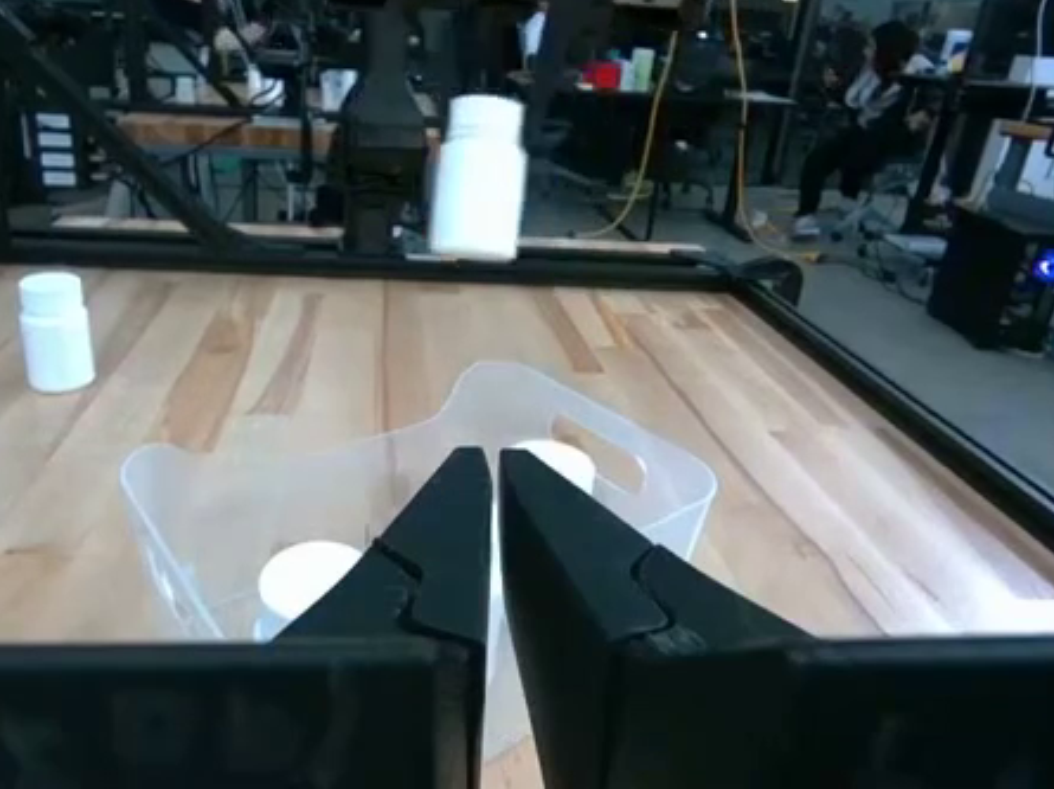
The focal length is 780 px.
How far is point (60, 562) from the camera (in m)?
0.352
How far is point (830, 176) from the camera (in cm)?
428.9
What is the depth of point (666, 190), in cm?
451.8
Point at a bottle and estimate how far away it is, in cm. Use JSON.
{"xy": [53, 313], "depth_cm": 48.4}
